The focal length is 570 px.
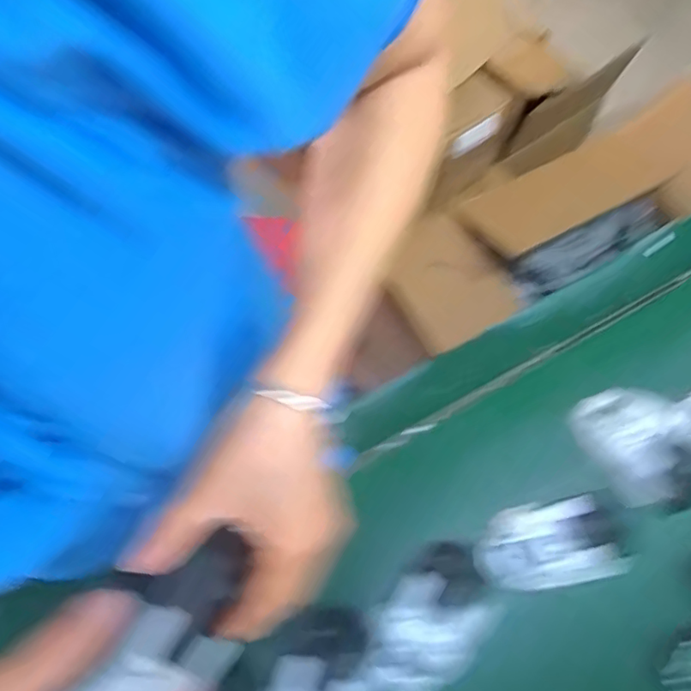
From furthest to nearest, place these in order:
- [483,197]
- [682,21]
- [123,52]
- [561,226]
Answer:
[682,21], [483,197], [561,226], [123,52]

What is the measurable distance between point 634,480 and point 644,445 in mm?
31

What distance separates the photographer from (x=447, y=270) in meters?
0.978

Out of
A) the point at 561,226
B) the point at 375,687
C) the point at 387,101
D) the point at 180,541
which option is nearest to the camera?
the point at 180,541

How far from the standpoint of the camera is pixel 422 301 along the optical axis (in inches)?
38.21

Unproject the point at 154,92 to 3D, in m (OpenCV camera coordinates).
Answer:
(-0.050, -0.067, 0.150)

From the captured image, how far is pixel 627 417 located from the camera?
1.614 feet

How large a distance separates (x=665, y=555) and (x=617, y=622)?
69mm

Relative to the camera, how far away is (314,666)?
1.367 feet

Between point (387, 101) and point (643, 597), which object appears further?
point (643, 597)

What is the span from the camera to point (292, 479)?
0.260m

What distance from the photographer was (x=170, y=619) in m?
0.257

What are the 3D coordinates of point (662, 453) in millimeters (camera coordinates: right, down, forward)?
(266, 91, 476)

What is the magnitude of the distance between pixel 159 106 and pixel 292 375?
0.142 metres

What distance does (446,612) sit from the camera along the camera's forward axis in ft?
1.394

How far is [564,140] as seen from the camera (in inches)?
52.41

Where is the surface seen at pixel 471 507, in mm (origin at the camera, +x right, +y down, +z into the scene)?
(109, 139, 488)

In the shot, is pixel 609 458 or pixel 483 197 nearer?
pixel 609 458

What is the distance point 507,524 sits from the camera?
0.473m

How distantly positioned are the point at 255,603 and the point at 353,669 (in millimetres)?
191

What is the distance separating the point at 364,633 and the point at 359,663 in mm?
20

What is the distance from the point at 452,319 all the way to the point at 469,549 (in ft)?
1.774

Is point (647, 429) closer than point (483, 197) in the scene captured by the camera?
Yes
